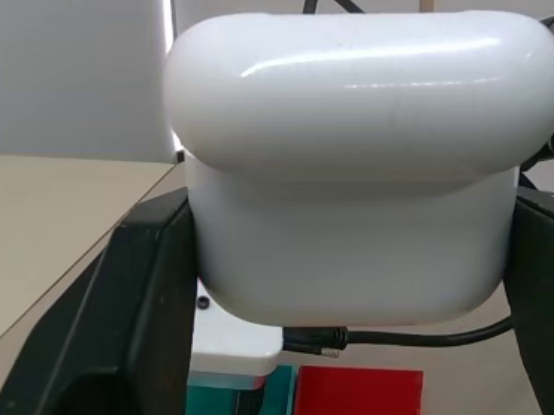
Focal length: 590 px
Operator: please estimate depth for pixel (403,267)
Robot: 9.1 centimeters
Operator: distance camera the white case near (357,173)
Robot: 7.7 centimeters
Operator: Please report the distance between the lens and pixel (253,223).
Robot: 8.8 centimeters
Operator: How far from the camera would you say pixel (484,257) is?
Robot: 8.9 centimeters
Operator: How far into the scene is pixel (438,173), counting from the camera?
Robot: 7.7 centimeters
